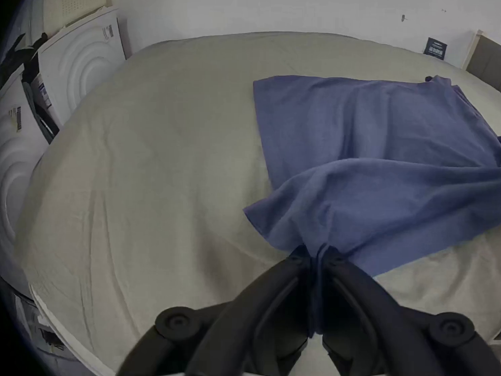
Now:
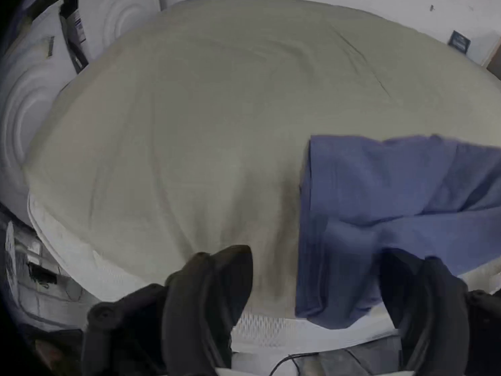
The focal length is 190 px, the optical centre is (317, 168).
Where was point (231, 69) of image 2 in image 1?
[171, 165]
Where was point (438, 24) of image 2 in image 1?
[412, 33]
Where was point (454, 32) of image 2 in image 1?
[429, 39]
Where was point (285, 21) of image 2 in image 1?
[239, 67]
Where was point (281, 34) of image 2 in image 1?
[230, 92]
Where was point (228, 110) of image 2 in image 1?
[171, 236]
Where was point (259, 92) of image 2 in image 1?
[202, 203]
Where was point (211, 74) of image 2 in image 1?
[151, 174]
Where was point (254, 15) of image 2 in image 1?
[207, 64]
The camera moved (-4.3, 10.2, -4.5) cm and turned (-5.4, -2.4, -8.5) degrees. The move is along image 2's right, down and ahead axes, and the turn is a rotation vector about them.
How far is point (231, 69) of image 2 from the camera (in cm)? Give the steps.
Match in image 1: (171, 165)
Lens distortion: too large to triangulate
Estimated depth: about 24.8 cm
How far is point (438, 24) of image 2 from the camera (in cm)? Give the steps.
Match in image 1: (412, 33)
Lens distortion: too large to triangulate
Estimated depth: about 79.8 cm
